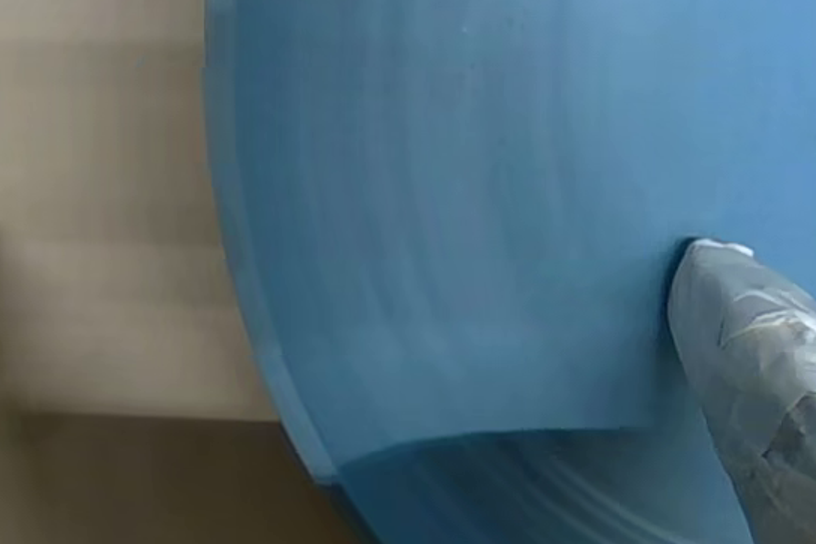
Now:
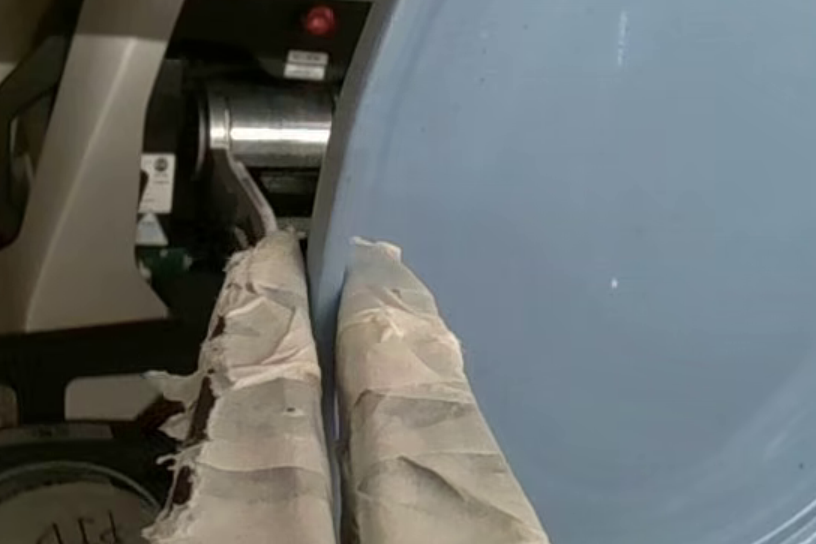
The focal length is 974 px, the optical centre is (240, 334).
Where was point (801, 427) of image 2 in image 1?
out of view
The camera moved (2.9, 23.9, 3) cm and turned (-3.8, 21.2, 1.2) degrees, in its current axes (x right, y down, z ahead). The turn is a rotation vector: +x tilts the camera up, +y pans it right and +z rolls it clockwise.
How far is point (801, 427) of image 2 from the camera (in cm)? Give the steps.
Match in image 1: out of view, so can't triangulate
Depth: about 20.3 cm
